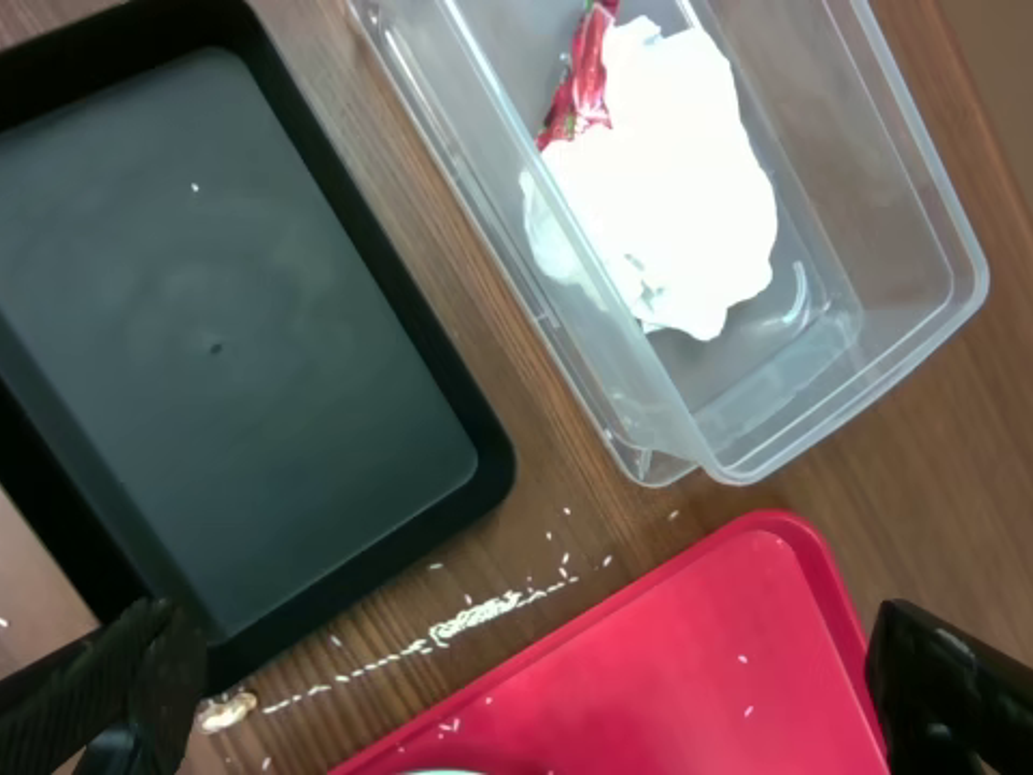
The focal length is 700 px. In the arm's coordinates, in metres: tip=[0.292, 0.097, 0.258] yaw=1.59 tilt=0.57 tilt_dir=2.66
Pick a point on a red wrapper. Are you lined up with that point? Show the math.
Red wrapper: pixel (579, 110)
Where the gripper would land: (371, 474)
Error right in the image ≈ 0.100 m
Error up in the image ≈ 0.189 m
Image right, in the arm's axes = (cos(yaw), sin(yaw)) = (cos(1.59), sin(1.59)) = (-0.019, 1.000)
Image up, in the arm's axes = (-sin(yaw), cos(yaw)) = (-1.000, -0.019)
Move = error right * image right + error up * image up = 0.100 * (-0.019, 1.000) + 0.189 * (-1.000, -0.019) = (-0.191, 0.096) m
Target = tip + move = (0.292, 0.097) + (-0.191, 0.096) = (0.101, 0.193) m
Distance to move = sqrt((-0.191)^2 + 0.096^2) = 0.214 m
Lined up (within 0.02 m)? 0.214 >= 0.02, so no
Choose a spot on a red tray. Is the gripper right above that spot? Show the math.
Red tray: pixel (698, 679)
Where the gripper would land: (371, 474)
Error right in the image ≈ 0.188 m
Error up in the image ≈ -0.122 m
Image right, in the arm's axes = (cos(yaw), sin(yaw)) = (cos(1.59), sin(1.59)) = (-0.019, 1.000)
Image up, in the arm's axes = (-sin(yaw), cos(yaw)) = (-1.000, -0.019)
Move = error right * image right + error up * image up = 0.188 * (-0.019, 1.000) + (-0.122) * (-1.000, -0.019) = (0.118, 0.190) m
Target = tip + move = (0.292, 0.097) + (0.118, 0.190) = (0.410, 0.287) m
Distance to move = sqrt(0.118^2 + 0.190^2) = 0.224 m
Lined up (within 0.02 m)? 0.224 >= 0.02, so no
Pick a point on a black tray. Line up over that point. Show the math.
Black tray: pixel (125, 268)
Where the gripper would land: (371, 474)
Error right in the image ≈ -0.113 m
Error up in the image ≈ 0.097 m
Image right, in the arm's axes = (cos(yaw), sin(yaw)) = (cos(1.59), sin(1.59)) = (-0.019, 1.000)
Image up, in the arm's axes = (-sin(yaw), cos(yaw)) = (-1.000, -0.019)
Move = error right * image right + error up * image up = -0.113 * (-0.019, 1.000) + 0.097 * (-1.000, -0.019) = (-0.095, -0.115) m
Target = tip + move = (0.292, 0.097) + (-0.095, -0.115) = (0.197, -0.018) m
Distance to move = sqrt((-0.095)^2 + (-0.115)^2) = 0.149 m
Lined up already (within 0.02 m)? 0.149 >= 0.02, so no
